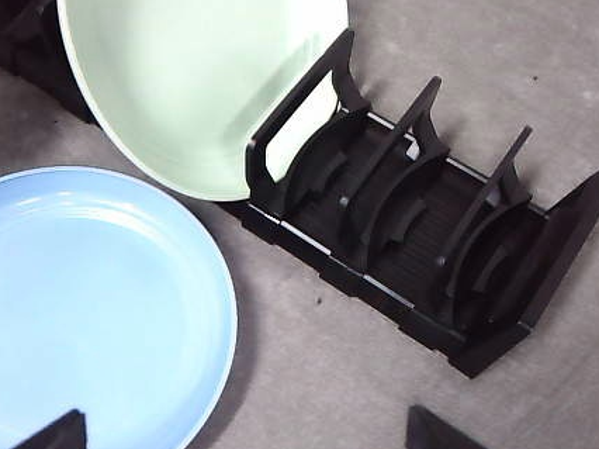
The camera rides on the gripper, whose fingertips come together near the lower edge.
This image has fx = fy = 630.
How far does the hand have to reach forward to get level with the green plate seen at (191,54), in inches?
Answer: 11.3 inches in the pointing direction.
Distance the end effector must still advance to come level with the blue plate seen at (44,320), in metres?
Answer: 0.225 metres ahead.
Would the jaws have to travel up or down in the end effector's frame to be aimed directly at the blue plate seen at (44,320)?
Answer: It's down in the gripper's frame.
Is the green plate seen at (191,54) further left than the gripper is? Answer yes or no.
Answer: Yes
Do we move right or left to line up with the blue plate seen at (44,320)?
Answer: My answer: left.
